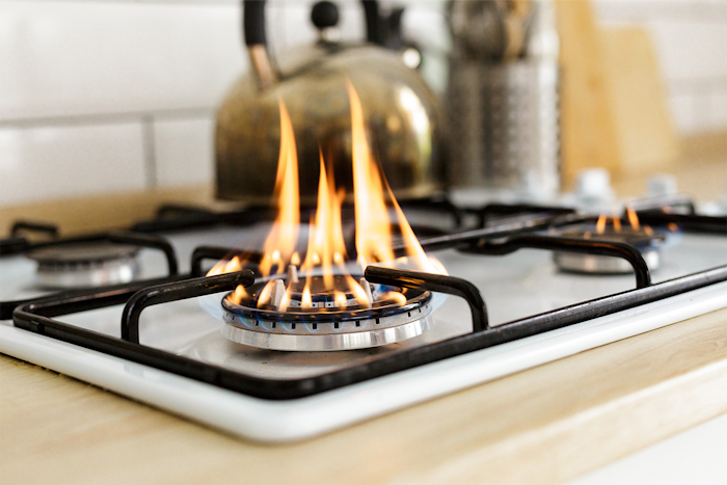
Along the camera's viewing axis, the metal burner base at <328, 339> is 22.6in out.
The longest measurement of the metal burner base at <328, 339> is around 3.7in.
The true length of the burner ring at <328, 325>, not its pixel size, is 3.7in.
